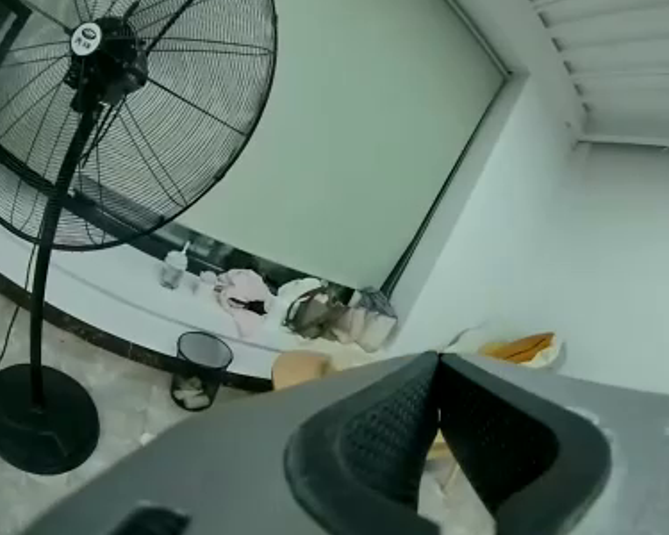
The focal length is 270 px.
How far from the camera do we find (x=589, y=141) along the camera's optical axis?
1473 millimetres

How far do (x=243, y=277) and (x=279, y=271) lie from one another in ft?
1.205

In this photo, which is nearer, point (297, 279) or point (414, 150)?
point (414, 150)

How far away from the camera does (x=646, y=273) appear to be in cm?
99.7

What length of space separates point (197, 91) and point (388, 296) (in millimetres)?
1489

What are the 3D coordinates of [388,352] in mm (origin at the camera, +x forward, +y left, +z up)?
(1588, -297, -511)

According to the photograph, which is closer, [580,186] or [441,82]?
[441,82]

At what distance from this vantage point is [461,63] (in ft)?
4.215

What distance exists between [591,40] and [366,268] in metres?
2.198

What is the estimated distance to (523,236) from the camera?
1.696m

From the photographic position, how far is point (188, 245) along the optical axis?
1.415 m

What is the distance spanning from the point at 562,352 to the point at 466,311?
70.2 cm

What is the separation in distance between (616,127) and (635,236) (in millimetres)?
1016

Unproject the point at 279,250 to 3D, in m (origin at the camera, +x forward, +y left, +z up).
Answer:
(1.430, 0.281, 0.083)

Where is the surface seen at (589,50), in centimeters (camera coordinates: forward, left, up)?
(89.2, -161.3, 148.1)

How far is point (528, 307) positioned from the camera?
173.0cm

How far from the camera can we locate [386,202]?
1.519m

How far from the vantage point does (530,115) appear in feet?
4.372

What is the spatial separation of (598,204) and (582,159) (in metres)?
0.504

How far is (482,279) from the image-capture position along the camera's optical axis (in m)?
1.682

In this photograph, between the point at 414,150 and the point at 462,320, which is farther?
the point at 462,320
